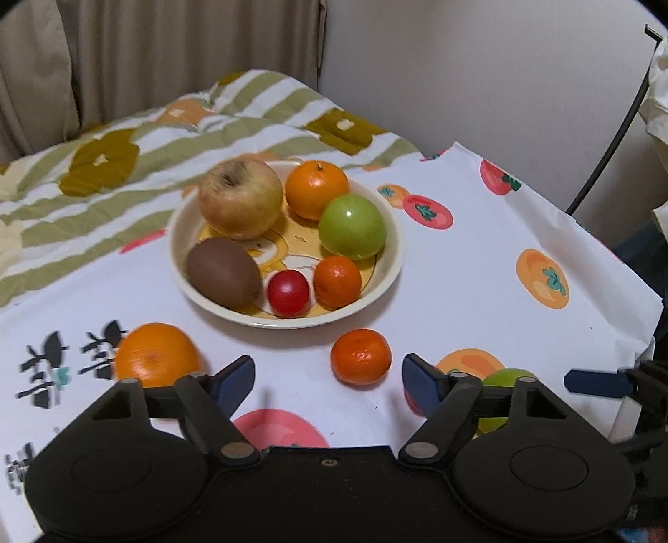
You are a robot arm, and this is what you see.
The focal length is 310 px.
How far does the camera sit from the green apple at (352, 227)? 23.5 centimeters.
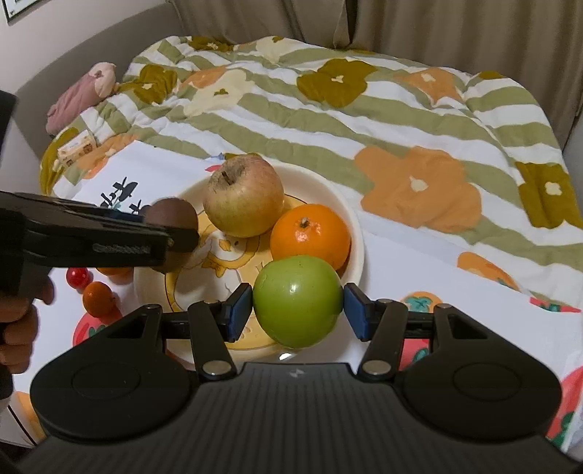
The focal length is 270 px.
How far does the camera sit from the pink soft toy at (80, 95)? 76.9 centimeters.
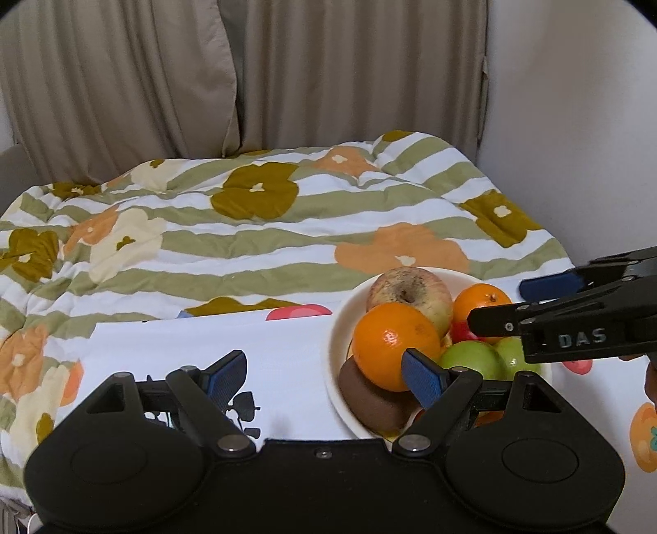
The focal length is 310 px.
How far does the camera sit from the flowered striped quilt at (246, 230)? 72.8 centimeters.
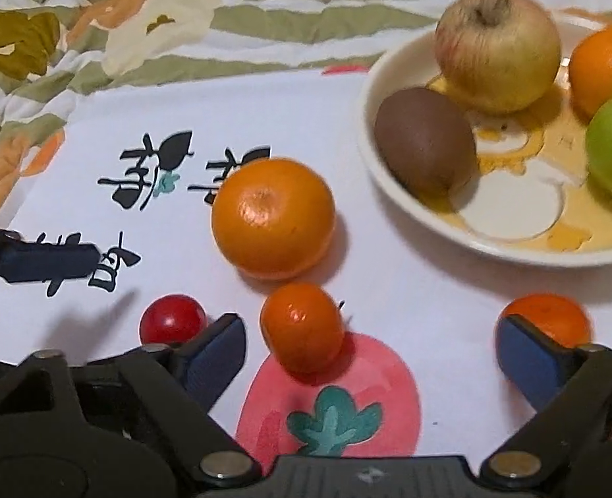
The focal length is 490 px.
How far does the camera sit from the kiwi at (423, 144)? 22.2 centimeters.
